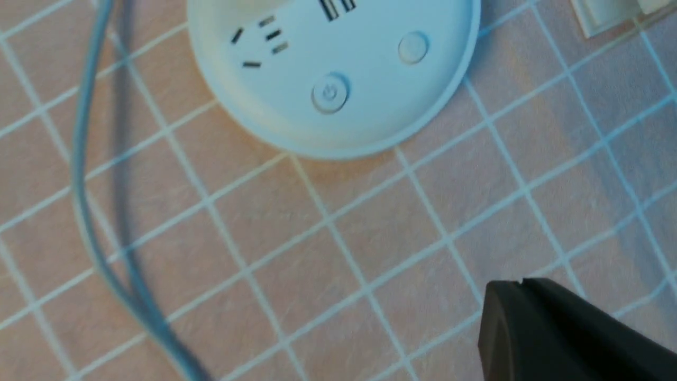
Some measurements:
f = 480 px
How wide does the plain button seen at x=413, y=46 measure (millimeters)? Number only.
13
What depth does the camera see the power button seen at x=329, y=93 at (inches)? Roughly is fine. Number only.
8
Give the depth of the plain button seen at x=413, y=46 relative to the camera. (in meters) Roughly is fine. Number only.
0.21
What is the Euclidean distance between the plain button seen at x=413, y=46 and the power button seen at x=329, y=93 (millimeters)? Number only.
43
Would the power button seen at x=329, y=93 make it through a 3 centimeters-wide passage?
Yes.
